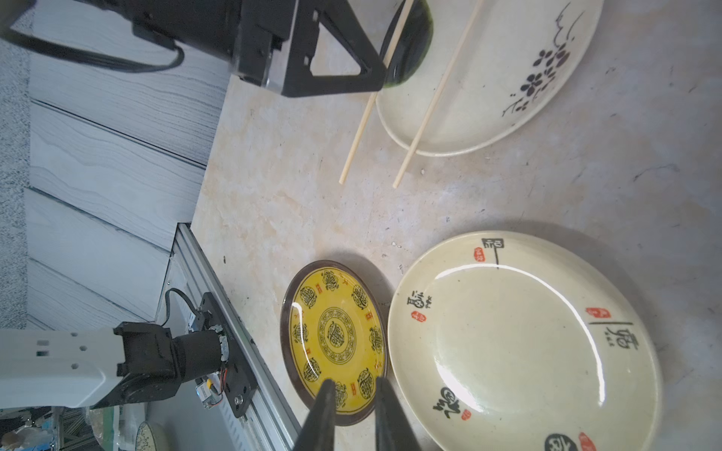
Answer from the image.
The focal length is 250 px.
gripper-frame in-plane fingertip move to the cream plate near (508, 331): 103 millimeters right; 42 millimeters down.
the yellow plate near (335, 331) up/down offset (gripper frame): 114 millimeters down.
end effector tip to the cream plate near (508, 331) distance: 130 millimeters.
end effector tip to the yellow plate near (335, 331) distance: 180 millimeters.
